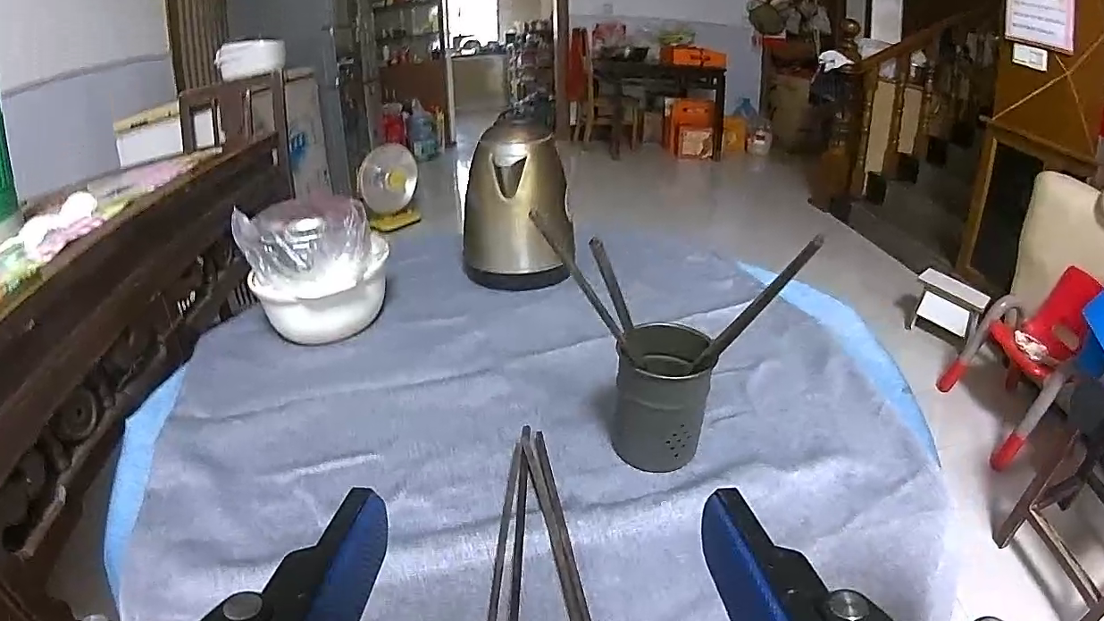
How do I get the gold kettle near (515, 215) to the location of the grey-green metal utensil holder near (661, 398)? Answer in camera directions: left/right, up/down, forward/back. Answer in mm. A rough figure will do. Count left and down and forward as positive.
-124, 214, -284
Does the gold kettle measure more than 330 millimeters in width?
No.
